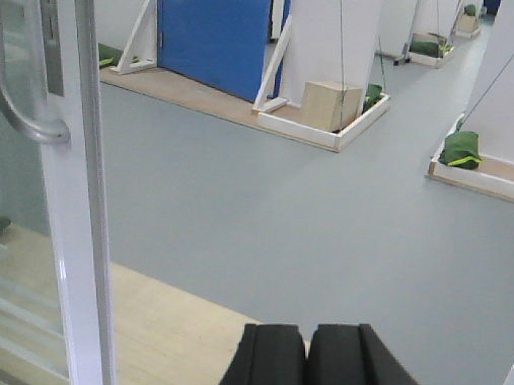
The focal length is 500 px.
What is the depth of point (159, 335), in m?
1.381
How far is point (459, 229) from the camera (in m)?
2.235
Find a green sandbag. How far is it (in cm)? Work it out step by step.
Location: (460, 152)
Opposite edges: (443, 149), (478, 149)
Span in the image = 478 - 443 = 35 px
True span ≈ 18.4 cm
Depth = focal length * true span / span in the image = 500 * 18.4 / 35 = 262.9 cm
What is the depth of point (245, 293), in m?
1.629
